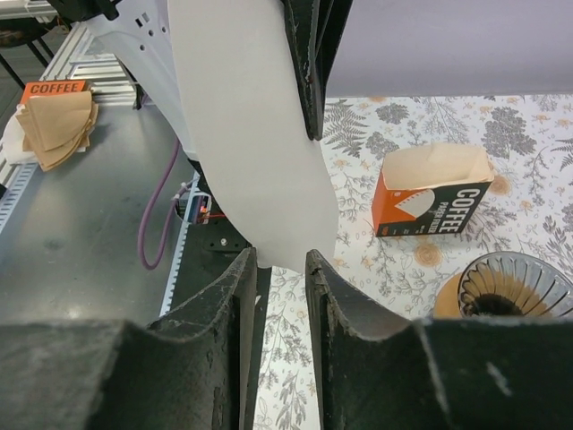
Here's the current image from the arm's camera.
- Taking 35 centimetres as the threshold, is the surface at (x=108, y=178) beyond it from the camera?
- Yes
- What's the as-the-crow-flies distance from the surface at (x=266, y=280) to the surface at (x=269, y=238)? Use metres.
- 0.379 metres
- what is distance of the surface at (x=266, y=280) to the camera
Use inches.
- Looks like 21.0 inches.
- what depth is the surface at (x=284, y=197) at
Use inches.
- 6.3 inches from the camera.
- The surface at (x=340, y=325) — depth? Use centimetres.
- I'd say 7.4 centimetres.
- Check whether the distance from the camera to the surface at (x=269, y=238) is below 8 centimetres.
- No
